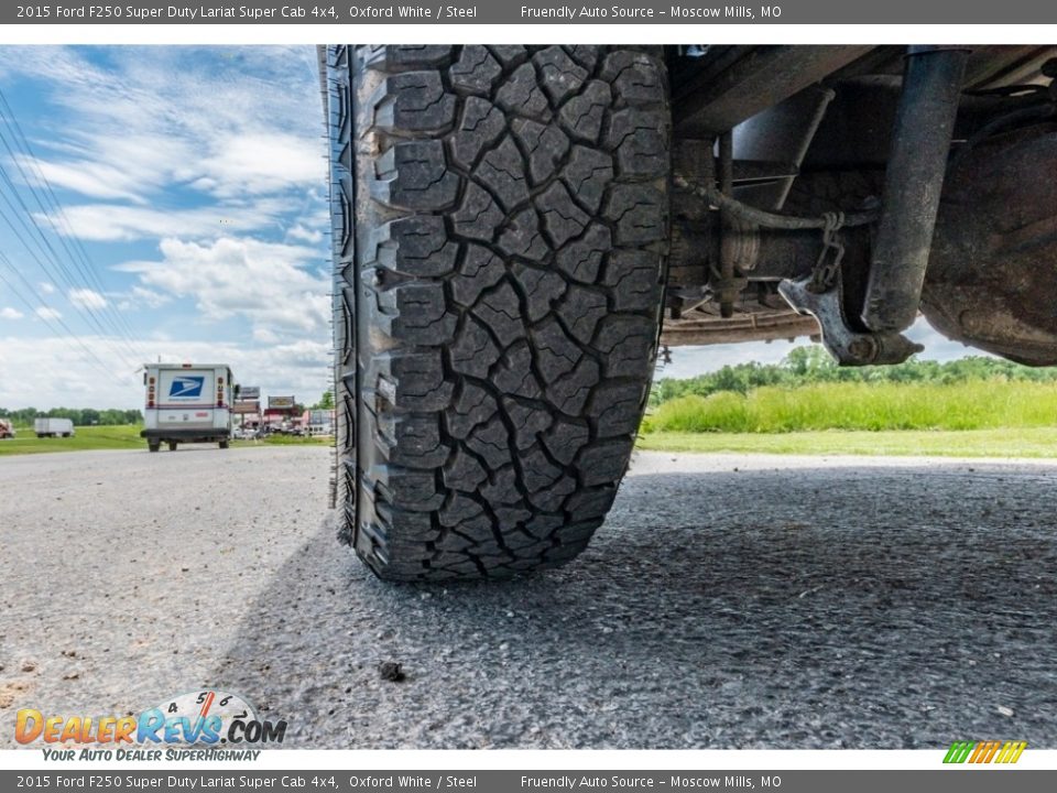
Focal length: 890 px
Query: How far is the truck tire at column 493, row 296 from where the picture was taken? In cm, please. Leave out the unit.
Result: 70.8
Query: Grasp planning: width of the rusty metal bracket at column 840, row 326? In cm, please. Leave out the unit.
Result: 7.2
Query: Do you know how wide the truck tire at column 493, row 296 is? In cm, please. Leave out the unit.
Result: 26.1
